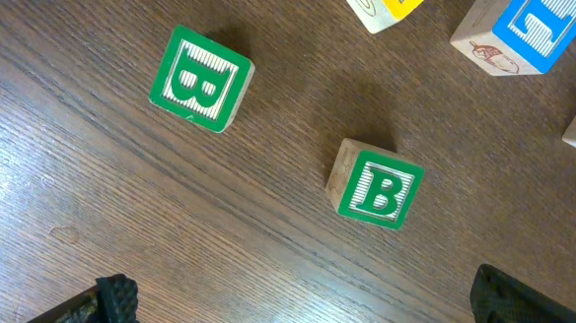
- wrist image vertical delta from the gripper axis to the wooden cube at (380, 14) (inches; use signs: + is down): -3.0
- the block at (205, 73) horizontal side vs hand: left
- the wooden cube at (380, 14) lateral offset from jaws (inches; use signs: + is right): 1.4
